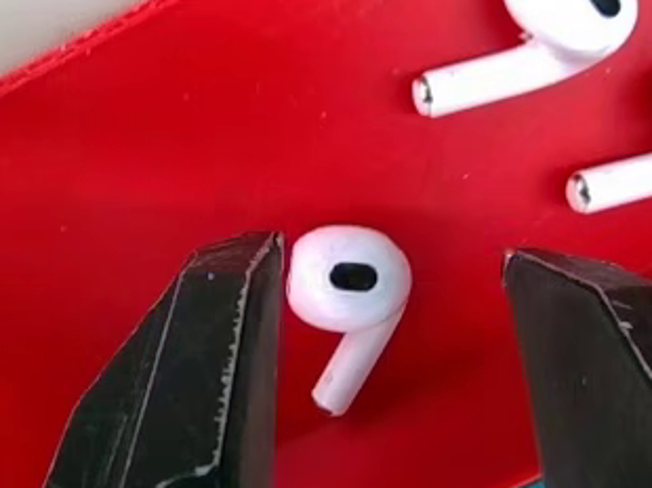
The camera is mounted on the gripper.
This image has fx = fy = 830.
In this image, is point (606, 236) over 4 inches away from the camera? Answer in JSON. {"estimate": true}
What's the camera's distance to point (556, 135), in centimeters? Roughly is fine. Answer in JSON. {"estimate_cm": 12}
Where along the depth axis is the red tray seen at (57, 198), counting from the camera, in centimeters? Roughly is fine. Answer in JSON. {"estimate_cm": 12}
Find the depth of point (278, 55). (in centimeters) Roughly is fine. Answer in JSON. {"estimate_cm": 12}
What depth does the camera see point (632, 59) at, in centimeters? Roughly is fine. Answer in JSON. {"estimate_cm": 12}
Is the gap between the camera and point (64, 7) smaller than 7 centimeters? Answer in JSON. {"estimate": false}
